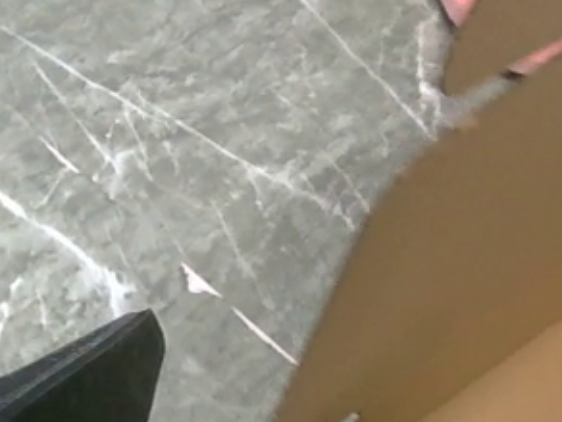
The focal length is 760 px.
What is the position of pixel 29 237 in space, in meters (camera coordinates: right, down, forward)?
(-0.125, 0.014, 0.400)

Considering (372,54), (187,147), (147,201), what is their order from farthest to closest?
(372,54) > (187,147) > (147,201)

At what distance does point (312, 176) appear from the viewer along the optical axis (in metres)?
0.459

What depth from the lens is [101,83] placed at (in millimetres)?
481

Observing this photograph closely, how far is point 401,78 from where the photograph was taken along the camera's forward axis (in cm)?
53.5

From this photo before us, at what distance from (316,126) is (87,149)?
139mm

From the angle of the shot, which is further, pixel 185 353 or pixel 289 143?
pixel 289 143

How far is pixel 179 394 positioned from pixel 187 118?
183 mm

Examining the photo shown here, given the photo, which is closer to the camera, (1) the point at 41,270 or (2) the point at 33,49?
(1) the point at 41,270

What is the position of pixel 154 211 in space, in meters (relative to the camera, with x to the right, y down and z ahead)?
(-0.067, 0.000, 0.424)

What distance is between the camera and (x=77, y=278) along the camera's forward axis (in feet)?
1.276

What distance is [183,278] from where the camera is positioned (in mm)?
398

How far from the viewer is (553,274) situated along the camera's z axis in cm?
31.9

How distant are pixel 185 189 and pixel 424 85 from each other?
20.0cm

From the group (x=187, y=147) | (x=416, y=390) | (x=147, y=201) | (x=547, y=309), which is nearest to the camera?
(x=416, y=390)

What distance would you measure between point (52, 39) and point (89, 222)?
0.486 feet

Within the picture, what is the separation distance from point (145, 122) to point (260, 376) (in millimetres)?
179

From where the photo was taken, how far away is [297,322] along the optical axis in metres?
0.391

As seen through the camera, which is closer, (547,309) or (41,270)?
(547,309)

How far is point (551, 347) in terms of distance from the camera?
0.394 m

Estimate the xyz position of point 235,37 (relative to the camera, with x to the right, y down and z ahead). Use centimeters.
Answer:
(-2.9, -11.8, 53.3)

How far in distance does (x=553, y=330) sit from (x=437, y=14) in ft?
0.976

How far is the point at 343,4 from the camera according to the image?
1.905 ft
